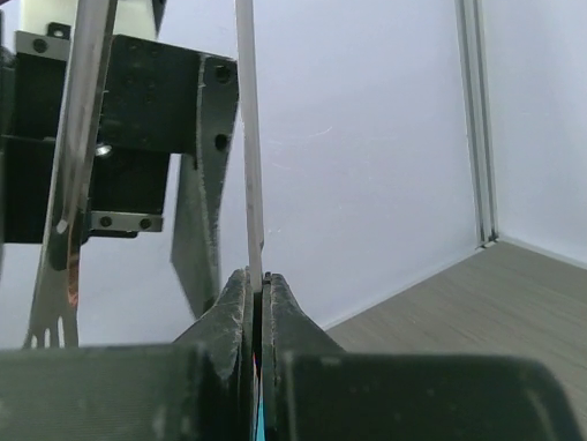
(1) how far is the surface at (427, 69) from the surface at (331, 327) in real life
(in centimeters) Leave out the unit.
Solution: 46.0
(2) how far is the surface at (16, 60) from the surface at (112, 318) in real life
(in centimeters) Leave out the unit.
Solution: 53.6
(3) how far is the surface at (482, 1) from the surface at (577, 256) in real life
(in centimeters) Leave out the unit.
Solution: 44.7
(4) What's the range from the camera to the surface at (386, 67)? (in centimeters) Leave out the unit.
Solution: 74.4
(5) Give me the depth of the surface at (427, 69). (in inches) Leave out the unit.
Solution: 30.6
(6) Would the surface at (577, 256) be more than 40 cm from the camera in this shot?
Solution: yep
